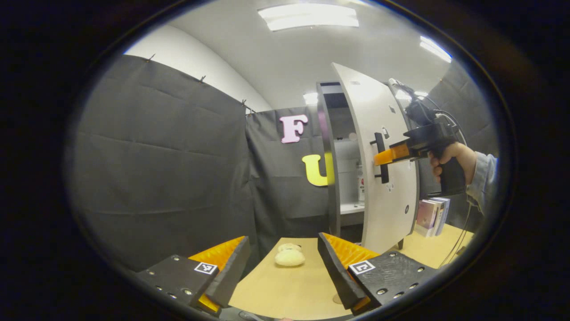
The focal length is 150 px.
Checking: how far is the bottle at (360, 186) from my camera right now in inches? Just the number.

21.4

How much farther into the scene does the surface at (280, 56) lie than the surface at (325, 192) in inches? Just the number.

29.6

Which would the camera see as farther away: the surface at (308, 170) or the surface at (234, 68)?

surface at (234, 68)

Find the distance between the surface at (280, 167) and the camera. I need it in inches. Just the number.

50.3

